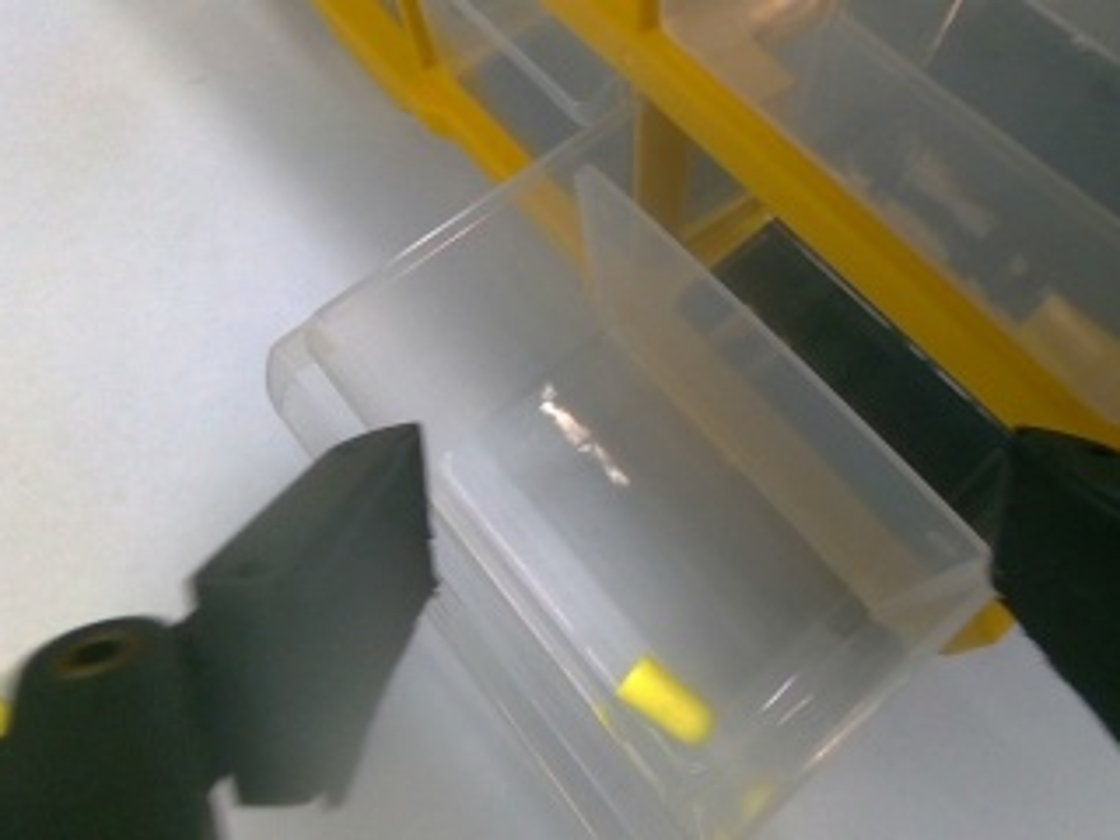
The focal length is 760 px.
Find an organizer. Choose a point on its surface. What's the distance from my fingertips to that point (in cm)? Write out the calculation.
Where the fingertips would meet: at (703, 463), depth: about 11.2 cm
Organizer: at (712, 568), depth: about 22.6 cm
Forward = object depth - fingertip depth = 22.6 - 11.2 = 11.4 cm
Right of the fingertips: about 1.2 cm
Down from the fingertips: about 3.8 cm
Straight-line distance = sqrt(forward^2 + right^2 + down^2) = sqrt(11.4^2 + 1.2^2 + 3.8^2) = 12.1 cm
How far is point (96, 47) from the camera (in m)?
0.308
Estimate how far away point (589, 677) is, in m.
0.215
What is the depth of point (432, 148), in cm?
28.7
